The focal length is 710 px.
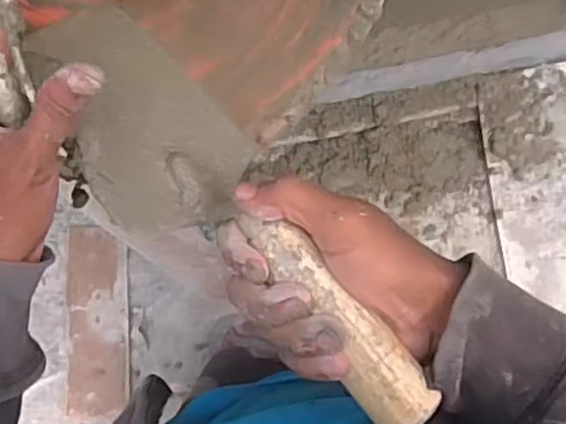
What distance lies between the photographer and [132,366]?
126.0 cm

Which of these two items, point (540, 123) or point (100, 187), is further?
point (540, 123)

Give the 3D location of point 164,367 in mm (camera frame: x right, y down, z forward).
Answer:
(-215, 282, 1273)

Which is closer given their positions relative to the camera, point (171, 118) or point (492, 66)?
point (171, 118)

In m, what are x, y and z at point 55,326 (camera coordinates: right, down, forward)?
(-0.410, 0.206, 1.255)

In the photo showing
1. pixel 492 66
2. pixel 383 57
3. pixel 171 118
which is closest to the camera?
pixel 171 118

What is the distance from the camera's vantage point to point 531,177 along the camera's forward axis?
4.179ft

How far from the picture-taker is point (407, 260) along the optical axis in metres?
0.34

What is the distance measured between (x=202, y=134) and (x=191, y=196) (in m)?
0.04

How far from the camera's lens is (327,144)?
1.26 metres

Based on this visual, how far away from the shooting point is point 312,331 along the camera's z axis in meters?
0.33

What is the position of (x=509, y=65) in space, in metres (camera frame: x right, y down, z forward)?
(0.380, -0.245, 1.224)

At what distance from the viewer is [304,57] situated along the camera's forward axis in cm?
47.3

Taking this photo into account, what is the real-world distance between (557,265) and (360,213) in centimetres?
105.2

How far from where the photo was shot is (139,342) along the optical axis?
1.27 metres

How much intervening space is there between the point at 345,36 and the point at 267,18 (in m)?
0.06

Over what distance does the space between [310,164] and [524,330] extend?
94.0cm

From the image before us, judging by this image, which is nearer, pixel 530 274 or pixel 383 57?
pixel 383 57

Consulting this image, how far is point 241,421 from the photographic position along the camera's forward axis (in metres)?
0.43

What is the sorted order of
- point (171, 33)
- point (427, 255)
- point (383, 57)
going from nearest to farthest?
point (427, 255), point (171, 33), point (383, 57)

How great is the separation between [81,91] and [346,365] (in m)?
0.17

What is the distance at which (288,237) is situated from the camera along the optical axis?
0.35 meters

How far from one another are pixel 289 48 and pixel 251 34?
0.03 m
